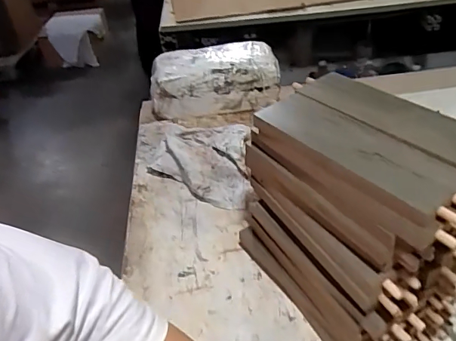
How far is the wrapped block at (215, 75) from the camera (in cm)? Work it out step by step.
Edge pixels: (150, 88), (280, 71)
Physical size ~ 26.1 cm
Apparent size = sqrt((280 - 150)**2 + (88 - 71)**2) = 131 px
Focal length ~ 440 px
Distance = focal length * physical size / apparent size = 440 * 26.1 / 131 = 87.7 cm
